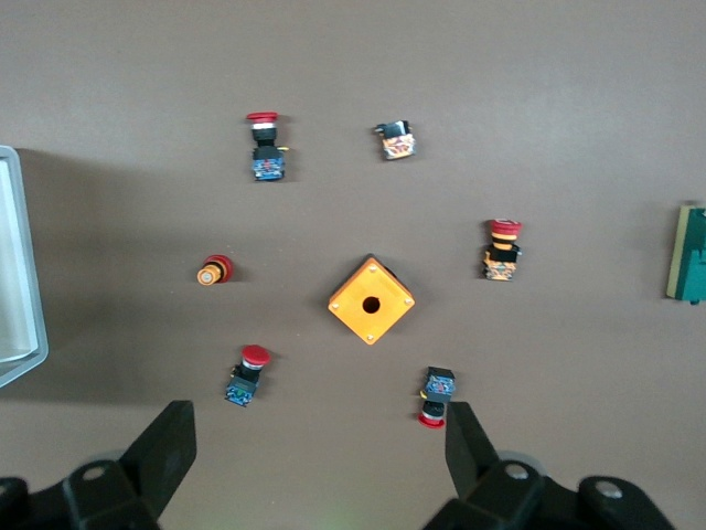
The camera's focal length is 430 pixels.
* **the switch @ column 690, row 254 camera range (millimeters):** 536
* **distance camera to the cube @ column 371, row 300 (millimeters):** 519
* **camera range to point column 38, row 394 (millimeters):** 607
